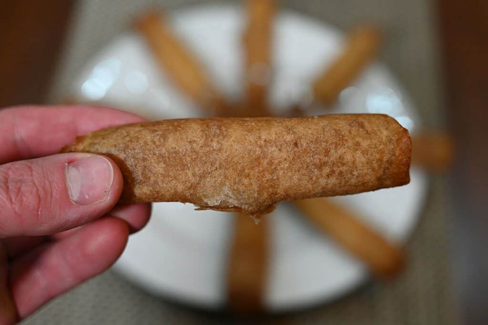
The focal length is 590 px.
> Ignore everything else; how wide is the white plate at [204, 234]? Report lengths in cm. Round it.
approximately 21 centimetres
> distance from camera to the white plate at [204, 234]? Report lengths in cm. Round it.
approximately 37 centimetres
